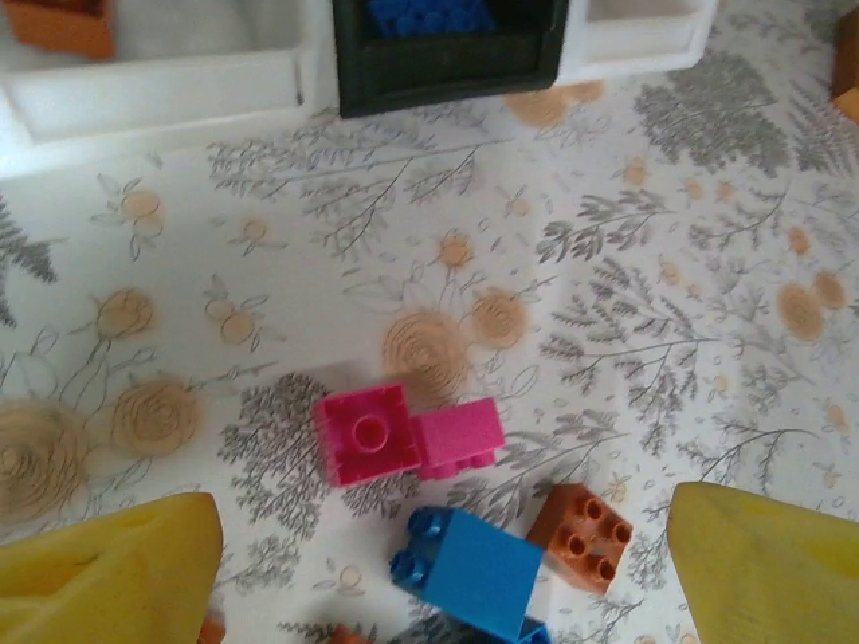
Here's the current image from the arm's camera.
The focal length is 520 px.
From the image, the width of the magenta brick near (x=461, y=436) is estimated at 1.3 inches.
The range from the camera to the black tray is 8.6 inches.
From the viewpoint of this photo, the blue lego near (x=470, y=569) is 6.9 inches away.
